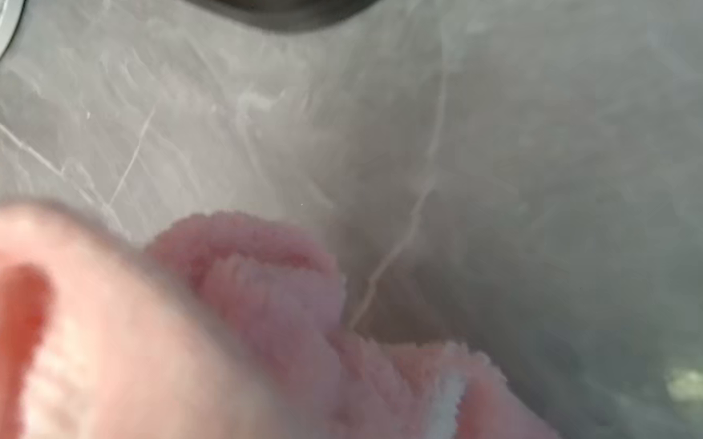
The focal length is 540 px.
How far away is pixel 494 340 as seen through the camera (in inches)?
5.93

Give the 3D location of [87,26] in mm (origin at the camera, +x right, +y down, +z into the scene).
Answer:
(-103, -71, 190)

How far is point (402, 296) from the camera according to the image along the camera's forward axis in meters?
0.157

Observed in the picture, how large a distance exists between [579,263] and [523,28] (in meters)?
0.056

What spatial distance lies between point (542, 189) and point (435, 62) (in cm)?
4.1

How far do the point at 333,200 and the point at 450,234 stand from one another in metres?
0.034

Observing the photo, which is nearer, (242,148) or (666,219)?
(666,219)

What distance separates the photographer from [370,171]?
15.8 centimetres

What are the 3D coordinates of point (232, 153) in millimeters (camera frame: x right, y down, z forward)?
(-39, -20, 172)

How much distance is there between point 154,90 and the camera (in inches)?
7.12

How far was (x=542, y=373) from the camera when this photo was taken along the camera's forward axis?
0.485ft

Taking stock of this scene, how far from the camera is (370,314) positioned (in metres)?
0.159

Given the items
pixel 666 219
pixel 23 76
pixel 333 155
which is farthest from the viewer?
pixel 23 76

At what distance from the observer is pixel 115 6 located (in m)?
0.186

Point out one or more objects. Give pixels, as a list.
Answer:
- cloth [243,396]

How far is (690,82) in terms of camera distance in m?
0.136

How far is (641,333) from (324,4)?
0.348ft

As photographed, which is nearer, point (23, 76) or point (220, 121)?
point (220, 121)
